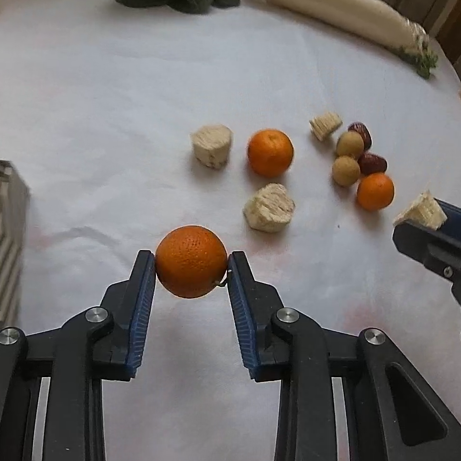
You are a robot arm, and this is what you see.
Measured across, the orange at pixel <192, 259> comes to 1.2 inches.
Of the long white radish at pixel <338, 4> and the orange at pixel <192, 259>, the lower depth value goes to the orange.
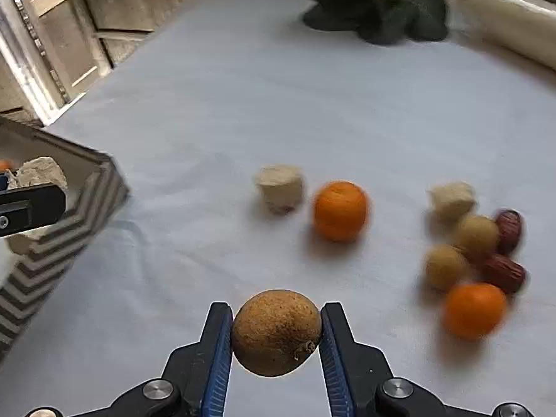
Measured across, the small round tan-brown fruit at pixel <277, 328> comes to 1.0 inches.
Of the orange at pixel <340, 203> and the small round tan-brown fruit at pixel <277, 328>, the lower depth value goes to the small round tan-brown fruit.
